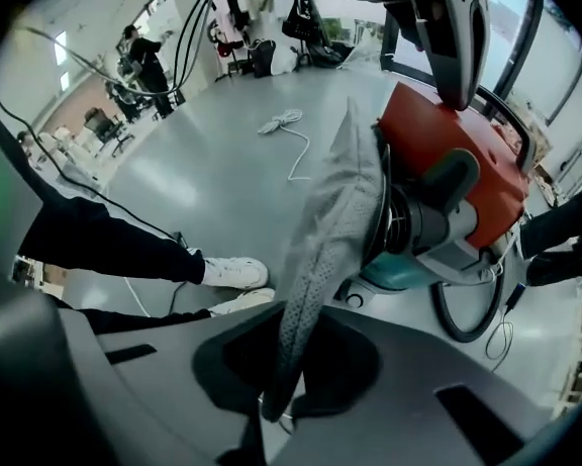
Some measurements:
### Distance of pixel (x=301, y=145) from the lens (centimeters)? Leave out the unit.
67.3

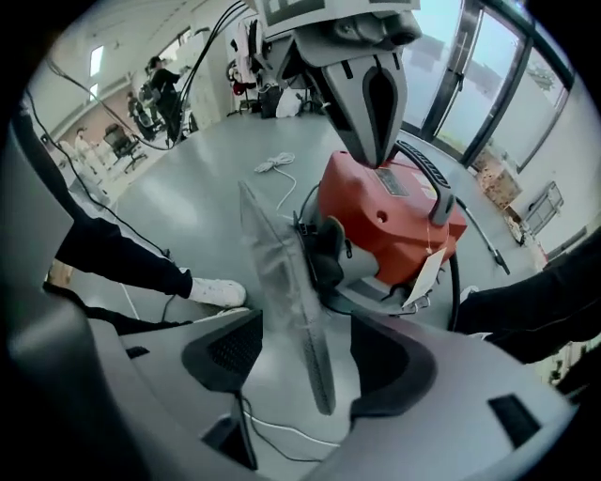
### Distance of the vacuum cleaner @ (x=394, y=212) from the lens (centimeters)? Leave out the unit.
12.7

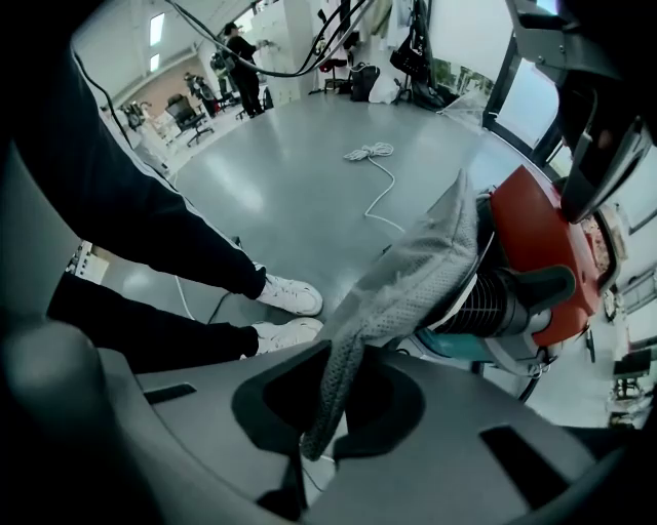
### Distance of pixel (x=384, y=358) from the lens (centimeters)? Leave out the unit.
7.4

